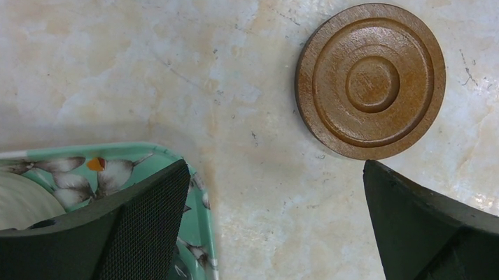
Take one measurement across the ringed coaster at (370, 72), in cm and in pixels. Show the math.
Physical size ≈ 11.0 cm
Edges: (295, 81), (444, 81)
Size in the image = 444 − 295 = 149 px
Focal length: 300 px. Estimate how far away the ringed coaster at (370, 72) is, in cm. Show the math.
Depth = focal length × physical size ÷ size in the image = 300 × 11.0 ÷ 149 = 22.1 cm
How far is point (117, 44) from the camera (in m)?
0.199
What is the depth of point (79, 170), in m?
0.203
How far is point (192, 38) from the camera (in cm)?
20.4
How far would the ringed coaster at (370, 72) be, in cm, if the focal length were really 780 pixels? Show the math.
Depth = focal length × physical size ÷ size in the image = 780 × 11.0 ÷ 149 = 57.6 cm
